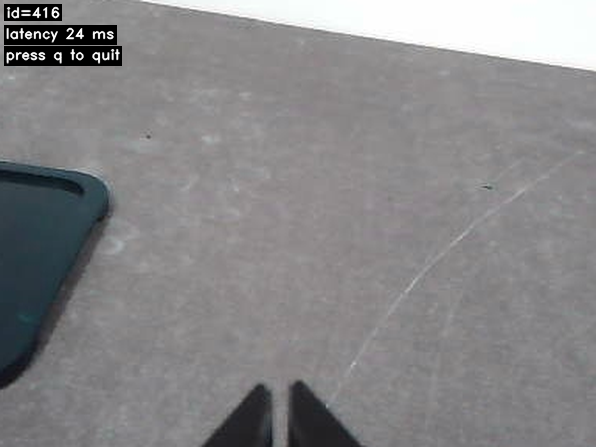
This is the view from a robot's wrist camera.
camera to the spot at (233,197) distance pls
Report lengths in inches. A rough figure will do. 16 inches.
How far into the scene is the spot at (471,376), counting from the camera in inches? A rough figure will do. 12 inches.
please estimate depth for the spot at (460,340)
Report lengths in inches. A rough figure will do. 13 inches.
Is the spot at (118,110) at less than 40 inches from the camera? Yes.
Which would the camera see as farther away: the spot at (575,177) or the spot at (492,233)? The spot at (575,177).
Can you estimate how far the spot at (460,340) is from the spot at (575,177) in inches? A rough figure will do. 9 inches.
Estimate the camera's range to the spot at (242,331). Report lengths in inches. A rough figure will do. 12 inches.
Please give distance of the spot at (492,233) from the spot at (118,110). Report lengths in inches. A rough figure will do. 10 inches.
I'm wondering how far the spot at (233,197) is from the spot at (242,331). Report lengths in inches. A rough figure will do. 4 inches.
